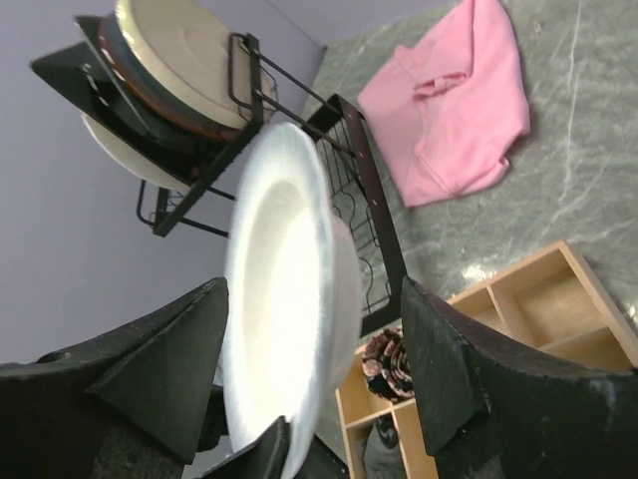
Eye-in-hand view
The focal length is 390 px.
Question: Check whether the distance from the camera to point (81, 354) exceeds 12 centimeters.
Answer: No

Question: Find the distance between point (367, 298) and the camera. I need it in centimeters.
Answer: 53.4 centimeters.

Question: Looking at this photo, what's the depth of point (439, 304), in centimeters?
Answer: It's about 10.9 centimeters away.

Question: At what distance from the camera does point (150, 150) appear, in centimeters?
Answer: About 46.4 centimeters from the camera.

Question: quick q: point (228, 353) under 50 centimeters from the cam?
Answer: Yes

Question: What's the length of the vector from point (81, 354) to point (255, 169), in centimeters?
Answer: Around 20.7 centimeters, point to point.

